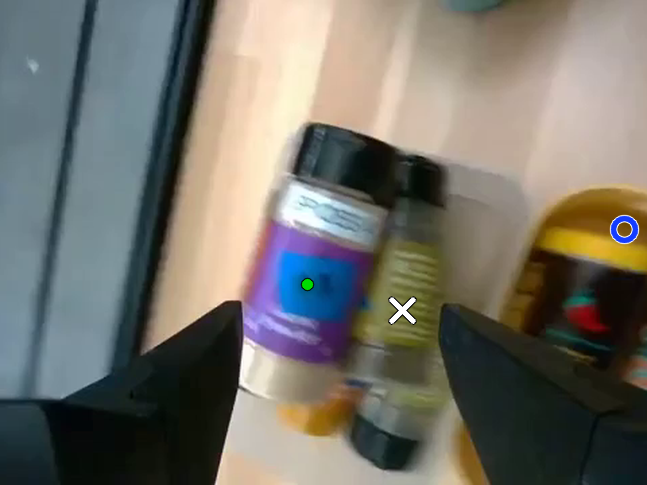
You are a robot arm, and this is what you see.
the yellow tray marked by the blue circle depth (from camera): 7.4 inches.
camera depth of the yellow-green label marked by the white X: 7.5 inches.
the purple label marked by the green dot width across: 1.7 inches.
